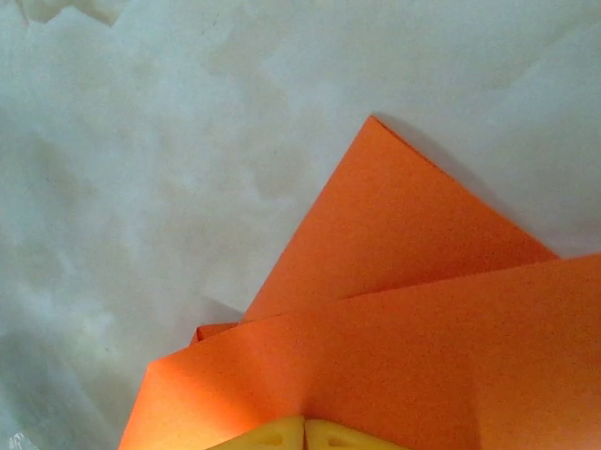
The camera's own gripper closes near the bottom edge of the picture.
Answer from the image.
1. To line the hand up with the paper at <511, 365>, how far left or right, and how far up or down in centimetres?
Right by 2.9cm; up by 3.3cm.
2. What's the distance to the paper at <511, 365> from the camera position in centimetres?
6.4cm.
